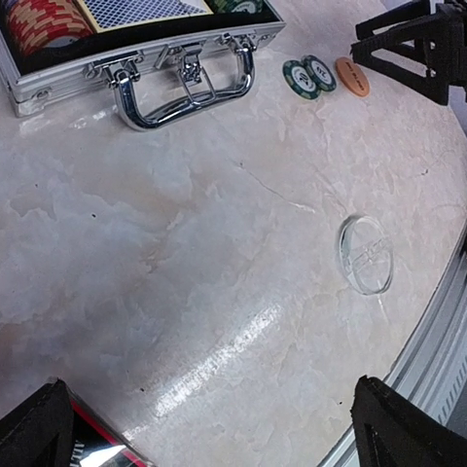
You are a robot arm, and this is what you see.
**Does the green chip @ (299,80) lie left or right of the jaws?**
right

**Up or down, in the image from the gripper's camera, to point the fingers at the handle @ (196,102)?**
up

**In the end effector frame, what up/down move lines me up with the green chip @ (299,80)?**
8.7cm up

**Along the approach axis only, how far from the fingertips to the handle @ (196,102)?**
14.9cm

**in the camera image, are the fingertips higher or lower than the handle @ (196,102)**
lower

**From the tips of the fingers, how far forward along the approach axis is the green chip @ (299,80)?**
23.1cm

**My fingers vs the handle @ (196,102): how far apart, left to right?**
0.7cm to the left

